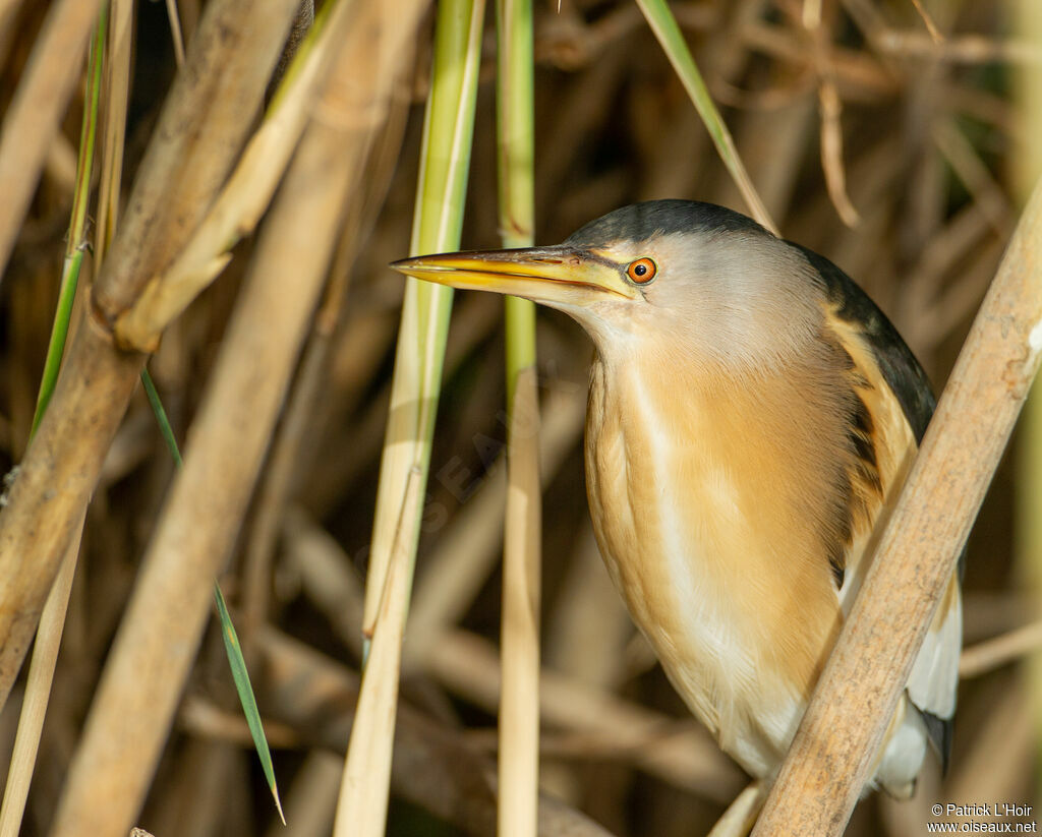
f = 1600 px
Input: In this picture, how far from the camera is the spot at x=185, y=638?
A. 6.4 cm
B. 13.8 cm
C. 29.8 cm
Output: C.
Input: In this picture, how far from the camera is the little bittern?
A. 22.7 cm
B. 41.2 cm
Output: B.
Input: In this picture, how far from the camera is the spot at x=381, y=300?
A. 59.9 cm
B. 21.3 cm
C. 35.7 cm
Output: A.
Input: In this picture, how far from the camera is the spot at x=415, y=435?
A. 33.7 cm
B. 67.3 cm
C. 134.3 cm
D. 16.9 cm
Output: A.
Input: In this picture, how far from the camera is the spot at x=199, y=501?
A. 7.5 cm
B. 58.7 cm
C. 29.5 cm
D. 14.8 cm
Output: C.
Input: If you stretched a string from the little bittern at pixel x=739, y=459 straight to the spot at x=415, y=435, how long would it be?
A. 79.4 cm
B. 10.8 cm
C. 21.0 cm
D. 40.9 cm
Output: B.
